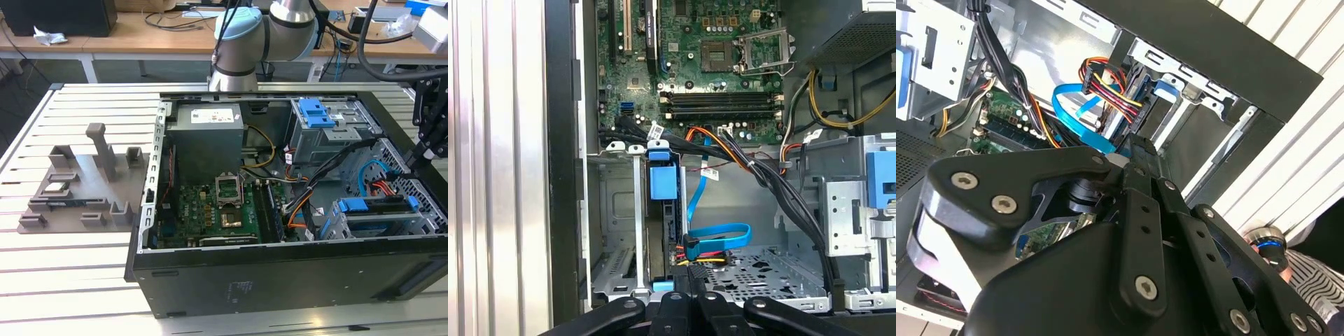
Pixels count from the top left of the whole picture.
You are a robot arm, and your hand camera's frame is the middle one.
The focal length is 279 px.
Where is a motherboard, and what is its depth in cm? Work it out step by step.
Pixel: (714, 63)
Edge pixels: (598, 72), (781, 72)
Span in pixels = 781 - 598 = 183 px
Real span ≈ 23.5 cm
Distance = focal length * real span / span in pixels = 279 * 23.5 / 183 = 35.8 cm
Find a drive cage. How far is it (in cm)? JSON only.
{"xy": [638, 211], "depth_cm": 22.4}
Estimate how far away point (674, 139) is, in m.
0.30
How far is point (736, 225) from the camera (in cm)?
24.7
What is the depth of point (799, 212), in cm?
26.6
